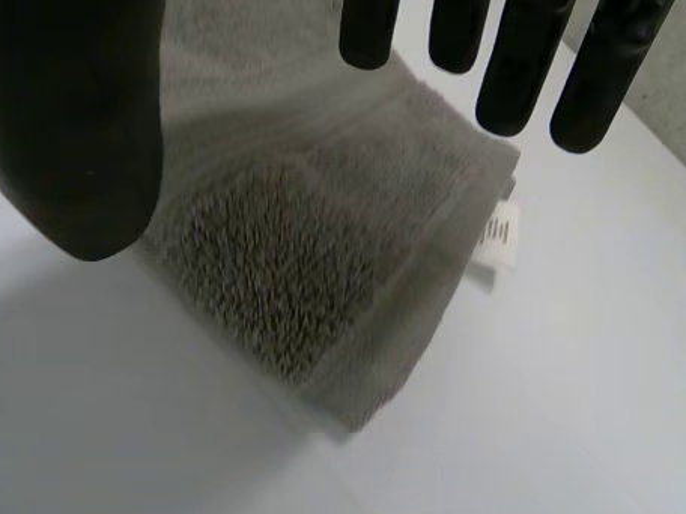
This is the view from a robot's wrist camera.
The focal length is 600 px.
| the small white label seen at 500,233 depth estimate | 283 mm |
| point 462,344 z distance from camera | 230 mm |
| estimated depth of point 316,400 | 180 mm |
